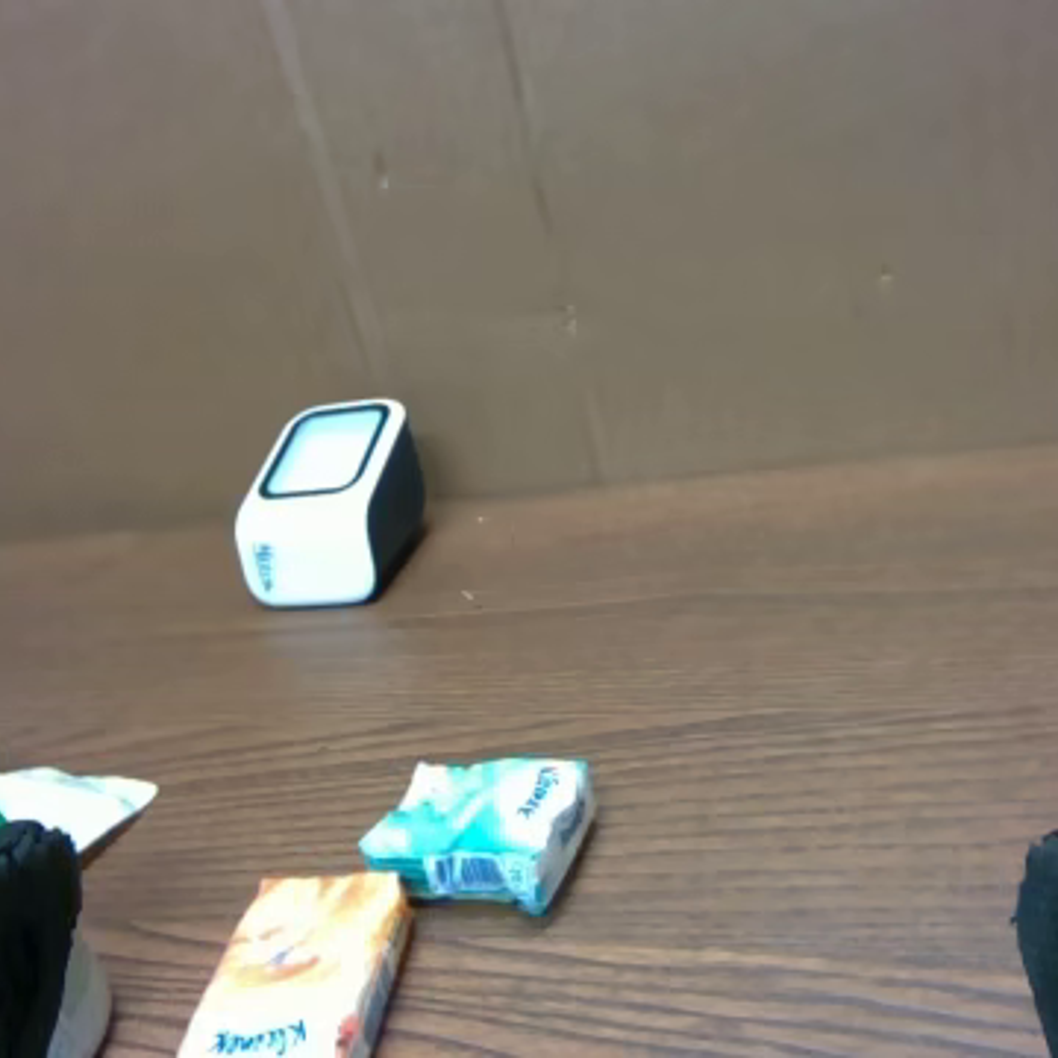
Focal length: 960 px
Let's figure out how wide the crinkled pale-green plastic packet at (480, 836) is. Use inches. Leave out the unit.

2.7

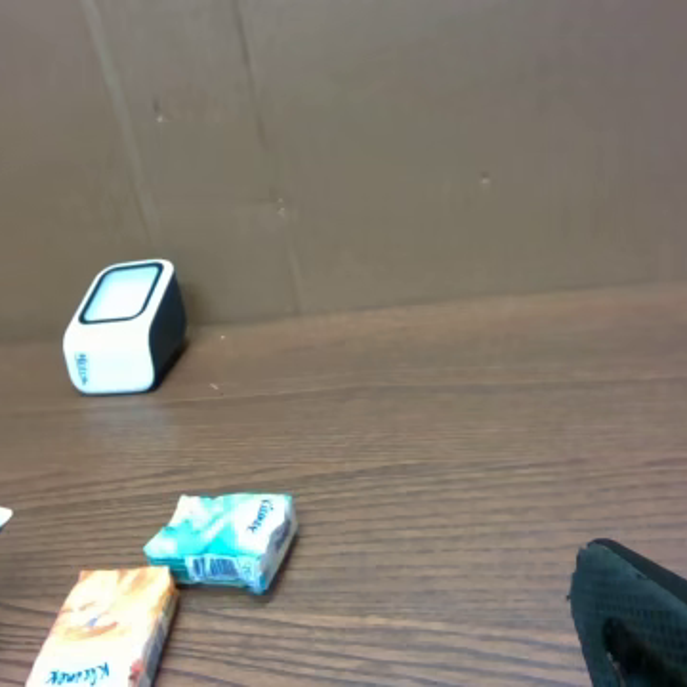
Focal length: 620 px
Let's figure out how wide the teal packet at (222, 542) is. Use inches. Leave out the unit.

1.9

